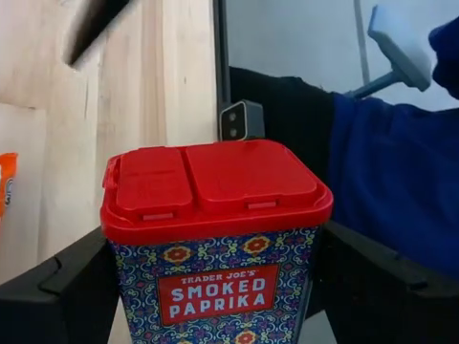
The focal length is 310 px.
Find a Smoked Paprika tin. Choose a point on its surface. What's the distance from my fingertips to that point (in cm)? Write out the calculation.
Where the fingertips would meet: at (214, 228), depth ≈ 11.0 cm
Smoked Paprika tin: at (213, 240), depth ≈ 8.1 cm
Ahead = object depth - fingertip depth = 8.1 - 11.0 = -2.9 cm
Right of the fingertips ≈ -0.3 cm
Down from the fingertips ≈ -0.2 cm
Straight-line distance = √(ahead² + right² + down²) = √((-2.9)² + (-0.3)² + (-0.2)²) = 2.9 cm
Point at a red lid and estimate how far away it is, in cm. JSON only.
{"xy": [211, 184], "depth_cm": 8.6}
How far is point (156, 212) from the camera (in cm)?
7.9
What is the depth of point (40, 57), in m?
0.291
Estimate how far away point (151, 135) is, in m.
0.330
